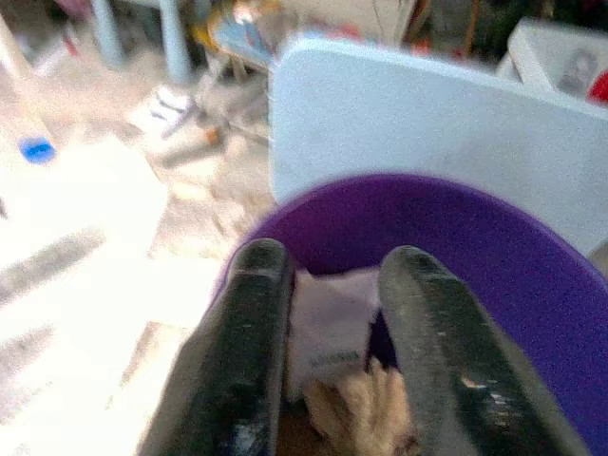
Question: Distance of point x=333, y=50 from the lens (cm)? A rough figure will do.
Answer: Close to 32 cm.

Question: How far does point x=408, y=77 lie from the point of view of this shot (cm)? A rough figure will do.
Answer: The depth is 32 cm.

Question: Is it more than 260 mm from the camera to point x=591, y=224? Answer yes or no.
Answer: yes

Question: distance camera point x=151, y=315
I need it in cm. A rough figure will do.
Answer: About 81 cm.

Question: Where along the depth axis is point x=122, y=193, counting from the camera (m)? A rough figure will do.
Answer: I'd say 0.99 m.

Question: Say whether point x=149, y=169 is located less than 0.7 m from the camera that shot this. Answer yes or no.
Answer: no

